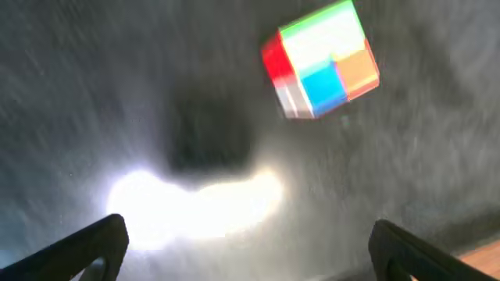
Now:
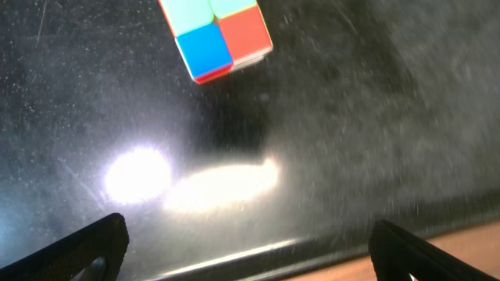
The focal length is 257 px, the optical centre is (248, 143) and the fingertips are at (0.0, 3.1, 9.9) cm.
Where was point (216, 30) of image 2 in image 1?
[333, 72]
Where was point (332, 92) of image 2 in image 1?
[403, 112]
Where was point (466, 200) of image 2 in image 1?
out of view
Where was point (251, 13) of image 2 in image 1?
[362, 52]
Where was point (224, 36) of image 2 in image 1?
[340, 75]
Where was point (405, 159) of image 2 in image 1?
[470, 167]
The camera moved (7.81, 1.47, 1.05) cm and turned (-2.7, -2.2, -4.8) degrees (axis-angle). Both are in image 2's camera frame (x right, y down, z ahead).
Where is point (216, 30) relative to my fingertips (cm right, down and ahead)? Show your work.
Match in image 1: (333, 72)
Lens distortion: small
Corrected for the turn = (333, 72) rotated by (2.7, 2.2, 4.8) degrees = (352, 66)
Disparity in x = 352 - 216 = 136 px
Pixels from centre = 352 - 248 = 104 px
Depth = (focal length * move right - pixels from centre * move ahead) / disparity = (257 * 7.81 - 104 * 1.05) / 136 = (2007.17 - 109.2) / 136 = 1897.97 / 136 = 14.0 cm
Right of the camera = (x - centre x) * depth / focal length = (216 - 248) * 14.0 / 257 = -1.7 cm
Down from the camera = (y - centre y) * depth / focal length = (30 - 143) * 14.0 / 257 = -6.2 cm
From the fingertips = (right, down, depth) - fingertips = (-1.7, -6.2, 14.0) - (0.0, 3.1, 9.9) = (-1.7, -9.3, 4.1) cm
Would the fingertips close on that exact spot? no
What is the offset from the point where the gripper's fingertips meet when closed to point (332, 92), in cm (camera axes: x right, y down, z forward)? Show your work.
Match in image 1: (403, 112)
Lens distortion: small
Corrected for the turn = (403, 112) rotated by (2.7, 2.2, 4.8) degrees = (420, 113)
Disparity in x = 420 - 332 = 88 px
Pixels from centre = 420 - 248 = 172 px
Depth = (focal length * move right - pixels from centre * move ahead) / disparity = (257 * 7.81 - 172 * 1.05) / 88 = (2007.17 - 180.6) / 88 = 1826.57 / 88 = 20.8 cm
Right of the camera = (x - centre x) * depth / focal length = (332 - 248) * 20.8 / 257 = 6.8 cm
Down from the camera = (y - centre y) * depth / focal length = (92 - 143) * 20.8 / 257 = -4.1 cm
From the fingertips = (right, down, depth) - fingertips = (6.8, -4.1, 20.8) - (0.0, 3.1, 9.9) = (6.8, -7.2, 10.9) cm
Would the fingertips close on that exact spot? no
